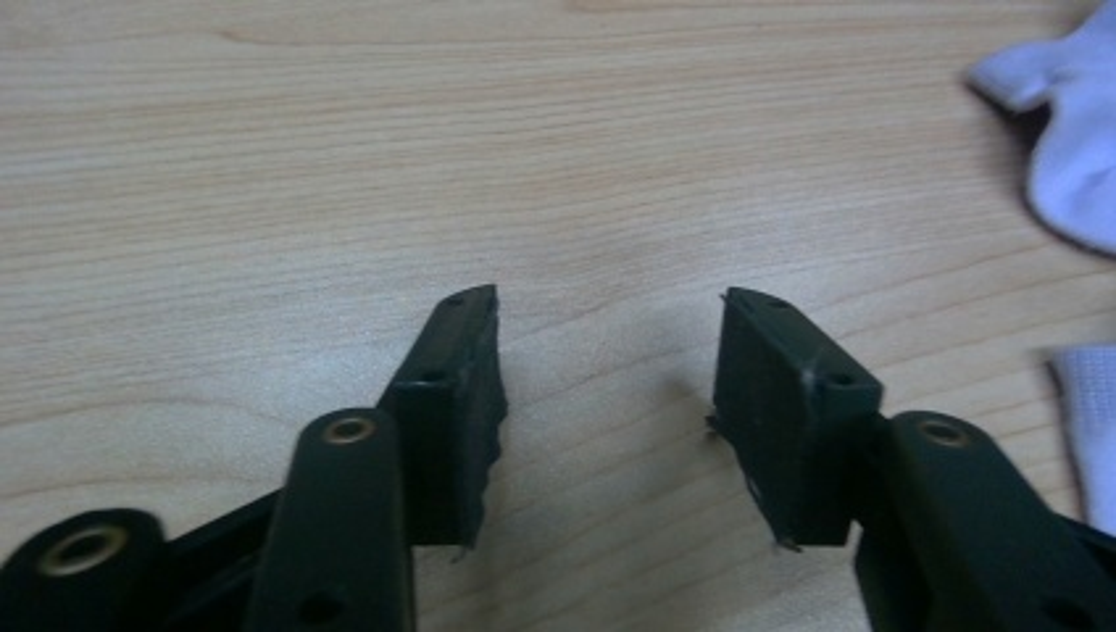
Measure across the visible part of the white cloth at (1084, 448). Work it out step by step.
Real size ~ 3.2 cm
Edges: (1084, 348), (1084, 506)
Apparent size = 506 - 348 = 158 px
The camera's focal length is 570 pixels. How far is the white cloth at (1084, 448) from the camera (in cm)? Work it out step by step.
Distance from the camera = focal length * real size / apparent size = 570 * 3.2 / 158 = 11.5 cm
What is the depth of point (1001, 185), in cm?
13.9
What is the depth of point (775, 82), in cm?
14.9
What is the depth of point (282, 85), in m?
0.141
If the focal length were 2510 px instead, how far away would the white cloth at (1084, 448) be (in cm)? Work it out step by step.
Distance from the camera = focal length * real size / apparent size = 2510 * 3.2 / 158 = 50.8 cm
